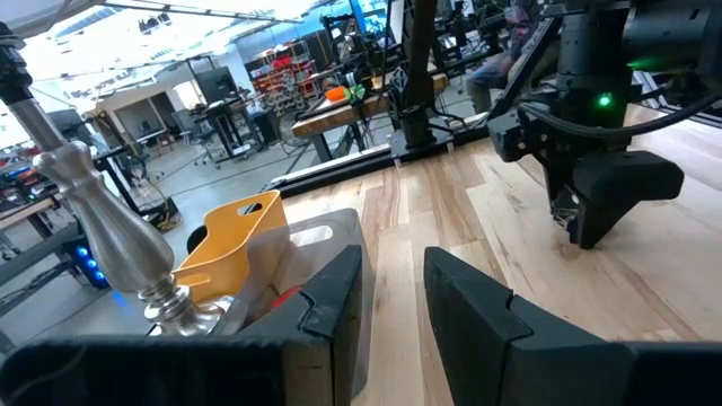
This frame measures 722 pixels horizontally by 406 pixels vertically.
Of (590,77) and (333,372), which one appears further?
(590,77)

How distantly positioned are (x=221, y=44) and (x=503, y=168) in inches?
196.50

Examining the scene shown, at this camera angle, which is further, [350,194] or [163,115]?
[163,115]

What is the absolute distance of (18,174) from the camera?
10.442ft

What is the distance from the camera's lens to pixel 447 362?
0.287ft

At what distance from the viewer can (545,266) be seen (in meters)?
0.345

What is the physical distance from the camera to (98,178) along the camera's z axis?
1.039 feet

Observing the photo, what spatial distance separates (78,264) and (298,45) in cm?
347.2

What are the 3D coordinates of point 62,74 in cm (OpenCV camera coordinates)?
(-330.2, -144.6, 396.2)

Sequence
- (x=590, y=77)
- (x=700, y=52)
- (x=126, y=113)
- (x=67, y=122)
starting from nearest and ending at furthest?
1. (x=700, y=52)
2. (x=590, y=77)
3. (x=67, y=122)
4. (x=126, y=113)

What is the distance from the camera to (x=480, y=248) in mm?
406

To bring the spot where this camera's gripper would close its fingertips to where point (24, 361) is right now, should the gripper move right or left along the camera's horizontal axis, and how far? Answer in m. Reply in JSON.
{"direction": "left", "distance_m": 0.043}

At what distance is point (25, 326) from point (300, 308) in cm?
407.9

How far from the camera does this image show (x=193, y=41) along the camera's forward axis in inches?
179.02

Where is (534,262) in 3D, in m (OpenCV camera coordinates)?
(0.166, 0.054, 0.355)

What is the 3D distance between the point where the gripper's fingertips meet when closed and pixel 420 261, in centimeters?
32.2

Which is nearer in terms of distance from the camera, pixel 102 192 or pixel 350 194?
pixel 102 192

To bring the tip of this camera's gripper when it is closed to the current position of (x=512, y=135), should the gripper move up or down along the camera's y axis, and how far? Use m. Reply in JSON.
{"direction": "up", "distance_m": 0.082}

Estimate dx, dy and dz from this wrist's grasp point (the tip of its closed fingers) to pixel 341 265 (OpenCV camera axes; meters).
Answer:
(-0.016, -0.004, -0.019)

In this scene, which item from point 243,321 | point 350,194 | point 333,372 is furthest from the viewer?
point 350,194

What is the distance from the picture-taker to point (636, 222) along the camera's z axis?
0.354 metres

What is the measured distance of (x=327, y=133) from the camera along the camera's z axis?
86.51 inches

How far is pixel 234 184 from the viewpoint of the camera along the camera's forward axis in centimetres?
451.2

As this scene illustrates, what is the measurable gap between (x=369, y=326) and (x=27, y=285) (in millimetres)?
4155

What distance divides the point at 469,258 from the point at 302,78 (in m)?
4.958

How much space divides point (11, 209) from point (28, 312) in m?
0.923

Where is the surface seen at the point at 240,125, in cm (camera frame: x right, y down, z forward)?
(-176.9, -116.7, 524.7)
